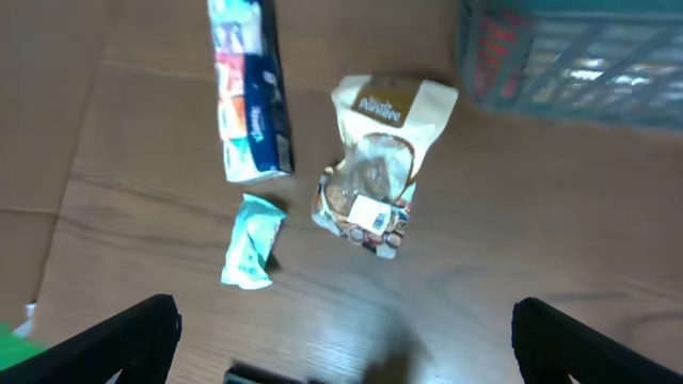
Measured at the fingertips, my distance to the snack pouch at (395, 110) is 34.6 cm.
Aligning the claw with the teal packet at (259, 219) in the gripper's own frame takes 10.6 cm to the left and 14.9 cm down.
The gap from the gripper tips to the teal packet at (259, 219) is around 35.4 cm.
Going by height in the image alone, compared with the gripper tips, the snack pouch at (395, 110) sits higher.
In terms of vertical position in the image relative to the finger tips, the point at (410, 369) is further down.
